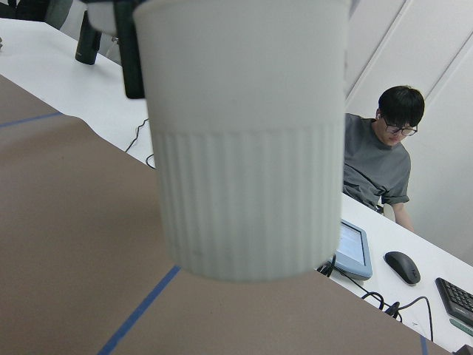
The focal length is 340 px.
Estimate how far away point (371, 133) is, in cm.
166.9
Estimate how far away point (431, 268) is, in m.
1.054
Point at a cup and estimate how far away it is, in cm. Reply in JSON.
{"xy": [244, 74], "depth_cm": 12.6}
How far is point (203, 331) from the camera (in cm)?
41.8
